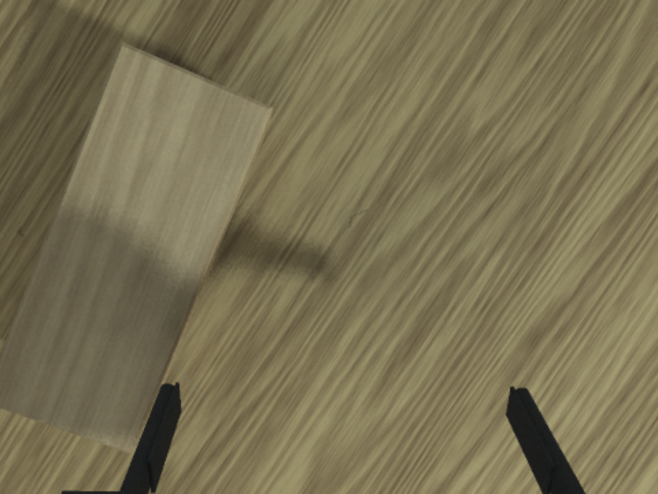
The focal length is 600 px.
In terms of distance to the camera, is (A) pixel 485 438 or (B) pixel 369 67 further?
(A) pixel 485 438

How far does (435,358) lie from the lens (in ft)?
0.81

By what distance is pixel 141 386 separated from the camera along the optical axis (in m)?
0.18

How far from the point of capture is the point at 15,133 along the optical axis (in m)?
0.22

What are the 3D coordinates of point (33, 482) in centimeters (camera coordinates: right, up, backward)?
(-11.7, -9.3, -23.2)

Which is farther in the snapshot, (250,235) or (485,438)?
(485,438)

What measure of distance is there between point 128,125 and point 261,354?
10.6 cm

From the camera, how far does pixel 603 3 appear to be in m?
0.24

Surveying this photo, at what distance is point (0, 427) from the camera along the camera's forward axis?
0.23 m

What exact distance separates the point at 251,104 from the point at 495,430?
16.9 cm

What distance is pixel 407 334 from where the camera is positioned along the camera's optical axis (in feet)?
0.80

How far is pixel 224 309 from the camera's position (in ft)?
0.77

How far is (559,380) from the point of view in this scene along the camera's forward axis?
0.25 metres

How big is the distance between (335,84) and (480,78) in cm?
5.7

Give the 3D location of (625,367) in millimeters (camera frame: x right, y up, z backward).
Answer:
(125, -51, -256)

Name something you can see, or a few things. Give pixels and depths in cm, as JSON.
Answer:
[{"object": "block", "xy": [128, 250], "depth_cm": 17.8}]
